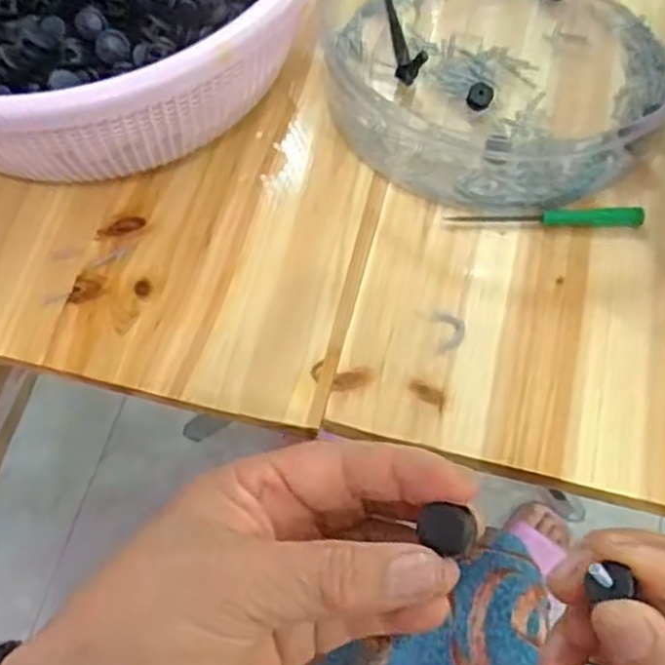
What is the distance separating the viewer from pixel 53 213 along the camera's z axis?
1.346 feet

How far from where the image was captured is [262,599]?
0.714 ft

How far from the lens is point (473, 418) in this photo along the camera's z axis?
0.35 m

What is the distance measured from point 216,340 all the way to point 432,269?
0.11 metres

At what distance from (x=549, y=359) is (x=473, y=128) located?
0.14 meters

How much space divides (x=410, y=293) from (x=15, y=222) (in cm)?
21.4

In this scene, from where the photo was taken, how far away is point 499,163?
40.3cm

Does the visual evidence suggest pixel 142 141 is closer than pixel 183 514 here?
No

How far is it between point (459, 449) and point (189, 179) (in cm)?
20.2

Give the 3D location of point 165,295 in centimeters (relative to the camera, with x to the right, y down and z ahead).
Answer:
(-8.4, -1.8, 38.4)

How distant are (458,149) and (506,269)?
74 mm

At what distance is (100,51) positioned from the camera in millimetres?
379

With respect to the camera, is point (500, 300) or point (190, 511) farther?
point (500, 300)

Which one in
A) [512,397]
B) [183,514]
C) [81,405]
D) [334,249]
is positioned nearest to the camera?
[183,514]

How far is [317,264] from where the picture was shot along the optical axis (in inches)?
15.39

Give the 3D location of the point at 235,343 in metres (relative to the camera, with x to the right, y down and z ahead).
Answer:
(-0.047, 0.005, 0.371)

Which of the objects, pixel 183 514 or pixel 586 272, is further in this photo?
pixel 586 272

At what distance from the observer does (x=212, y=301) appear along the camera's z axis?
15.01 inches

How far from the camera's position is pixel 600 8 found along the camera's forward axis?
46.1cm

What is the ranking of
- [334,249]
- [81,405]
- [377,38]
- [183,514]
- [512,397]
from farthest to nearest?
1. [81,405]
2. [377,38]
3. [334,249]
4. [512,397]
5. [183,514]

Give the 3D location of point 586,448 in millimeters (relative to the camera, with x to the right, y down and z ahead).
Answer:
(112, 51, 343)

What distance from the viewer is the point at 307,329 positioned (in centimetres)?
37.5

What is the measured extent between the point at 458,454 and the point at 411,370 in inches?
1.78
